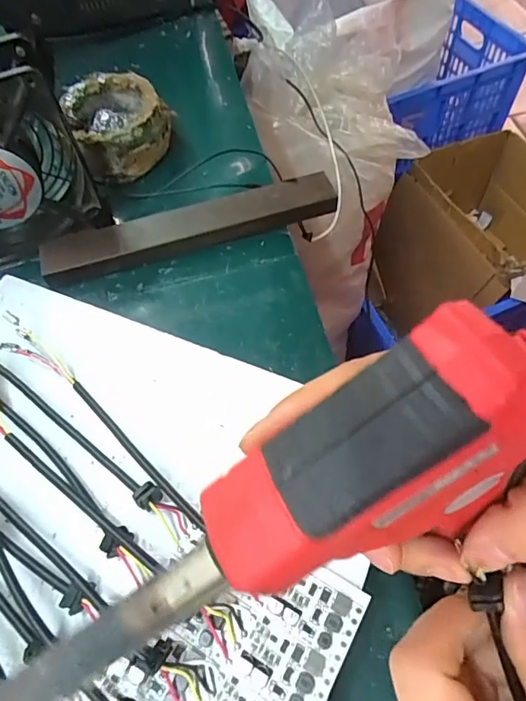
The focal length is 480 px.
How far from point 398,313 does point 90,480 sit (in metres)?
0.898

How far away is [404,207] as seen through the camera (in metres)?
0.965

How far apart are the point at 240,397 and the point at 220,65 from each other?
0.347 m

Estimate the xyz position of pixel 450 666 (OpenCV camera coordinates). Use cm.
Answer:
(5.2, 8.8, 13.5)

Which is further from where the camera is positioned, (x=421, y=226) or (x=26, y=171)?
(x=421, y=226)

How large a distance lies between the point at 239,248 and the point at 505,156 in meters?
0.958

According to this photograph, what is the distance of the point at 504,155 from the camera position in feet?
3.445

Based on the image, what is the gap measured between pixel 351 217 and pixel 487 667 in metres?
0.611

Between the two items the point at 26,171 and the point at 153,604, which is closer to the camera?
the point at 153,604

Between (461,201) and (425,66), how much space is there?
1.103 ft

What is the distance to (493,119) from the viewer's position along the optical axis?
1116mm

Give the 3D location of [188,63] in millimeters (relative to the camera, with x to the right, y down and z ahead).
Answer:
(-70, -269, 452)

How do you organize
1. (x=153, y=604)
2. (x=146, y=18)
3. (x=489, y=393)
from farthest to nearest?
(x=146, y=18), (x=153, y=604), (x=489, y=393)

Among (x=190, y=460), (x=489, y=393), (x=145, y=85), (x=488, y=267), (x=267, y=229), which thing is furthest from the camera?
(x=488, y=267)

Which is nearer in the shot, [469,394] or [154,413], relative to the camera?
[469,394]

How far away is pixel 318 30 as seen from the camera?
718 millimetres

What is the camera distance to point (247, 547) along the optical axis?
108 mm

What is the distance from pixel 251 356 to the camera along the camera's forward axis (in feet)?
0.996

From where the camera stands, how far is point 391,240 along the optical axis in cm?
94.9

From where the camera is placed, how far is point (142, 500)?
21.7 cm

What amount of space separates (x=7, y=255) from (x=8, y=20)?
0.263 metres

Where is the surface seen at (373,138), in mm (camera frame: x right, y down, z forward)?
(157, -300, 685)

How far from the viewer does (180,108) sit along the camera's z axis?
0.413 m
